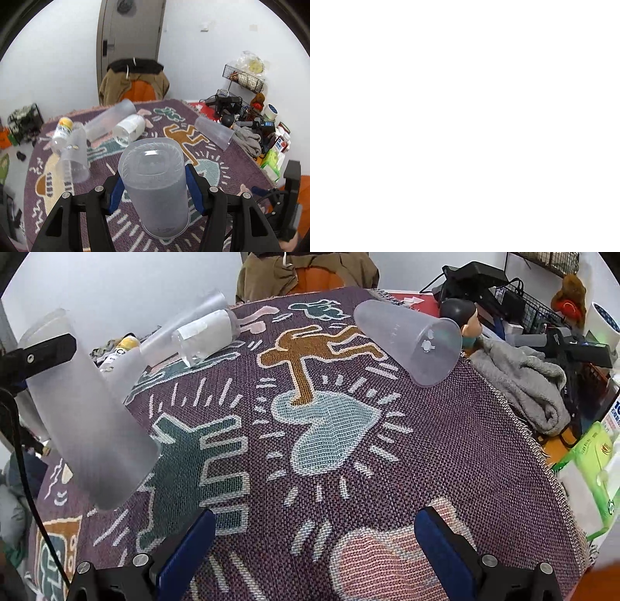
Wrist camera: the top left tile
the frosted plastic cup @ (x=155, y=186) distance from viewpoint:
3 inches
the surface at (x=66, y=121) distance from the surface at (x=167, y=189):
16 inches
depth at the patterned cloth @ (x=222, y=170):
13 inches
